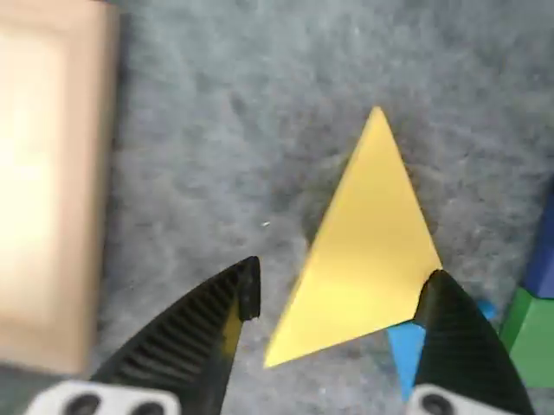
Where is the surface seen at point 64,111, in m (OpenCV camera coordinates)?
(-0.066, -0.029, 0.117)

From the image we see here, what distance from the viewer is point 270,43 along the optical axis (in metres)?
0.110

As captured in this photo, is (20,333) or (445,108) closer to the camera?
(445,108)

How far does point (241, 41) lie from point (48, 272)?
104mm

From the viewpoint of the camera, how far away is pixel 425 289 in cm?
11.5

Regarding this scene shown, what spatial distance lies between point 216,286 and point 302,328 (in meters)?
0.043

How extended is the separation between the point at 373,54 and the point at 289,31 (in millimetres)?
24

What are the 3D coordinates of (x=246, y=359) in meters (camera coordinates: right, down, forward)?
(-0.015, 0.059, 0.151)

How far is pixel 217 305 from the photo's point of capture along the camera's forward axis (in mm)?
103

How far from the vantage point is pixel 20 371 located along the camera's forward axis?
0.519 ft

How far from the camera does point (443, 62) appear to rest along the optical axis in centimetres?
11.0

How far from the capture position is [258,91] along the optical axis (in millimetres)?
115

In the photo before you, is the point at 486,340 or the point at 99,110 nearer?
the point at 486,340

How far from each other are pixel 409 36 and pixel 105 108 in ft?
0.294

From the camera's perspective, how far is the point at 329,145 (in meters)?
0.119

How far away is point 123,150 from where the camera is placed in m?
0.123

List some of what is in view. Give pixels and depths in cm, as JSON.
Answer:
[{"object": "wooden tray", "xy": [52, 173], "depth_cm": 12.5}]

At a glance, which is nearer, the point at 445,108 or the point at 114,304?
the point at 445,108
